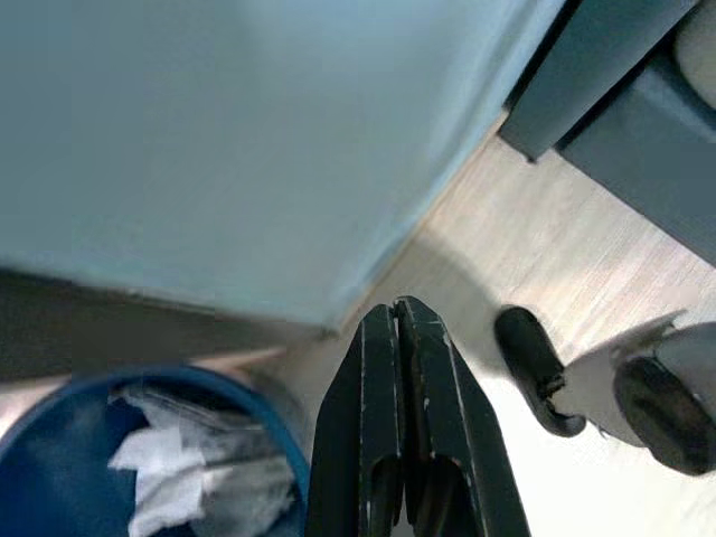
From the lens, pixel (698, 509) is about 638 millimeters away.
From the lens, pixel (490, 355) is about 663 millimeters away.
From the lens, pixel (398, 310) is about 100 millimeters away.
